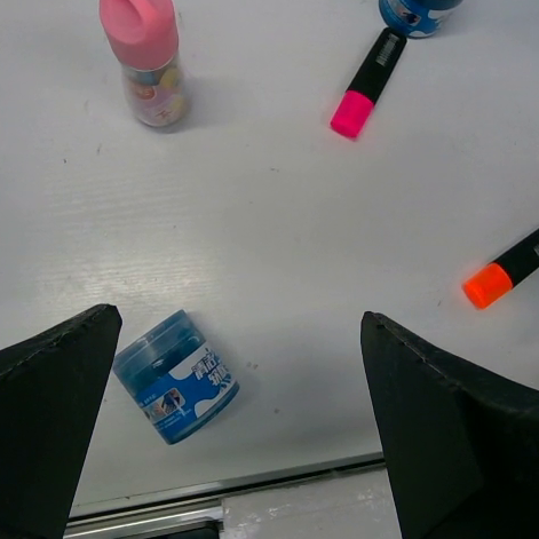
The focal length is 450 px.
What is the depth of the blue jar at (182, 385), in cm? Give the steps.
Physical size ≈ 6.9 cm
Opposite edges: (144, 335), (208, 420)
Size in pixels = sqrt((208 - 144)^2 + (420 - 335)^2) = 106 px
Depth = focal length * physical size / size in pixels = 450 * 6.9 / 106 = 29.3 cm
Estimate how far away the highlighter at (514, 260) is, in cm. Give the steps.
Physical size ≈ 2.5 cm
Opposite edges: (507, 251), (526, 276)
Size in pixels = sqrt((526 - 507)^2 + (276 - 251)^2) = 31 px
Depth = focal length * physical size / size in pixels = 450 * 2.5 / 31 = 36.3 cm
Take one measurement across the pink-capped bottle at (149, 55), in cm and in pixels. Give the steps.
Physical size ≈ 3.6 cm
Opposite edges: (119, 60), (178, 51)
Size in pixels = sqrt((178 - 119)^2 + (60 - 51)^2) = 60 px
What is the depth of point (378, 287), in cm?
37.1
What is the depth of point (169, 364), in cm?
28.9
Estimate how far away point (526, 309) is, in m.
0.381
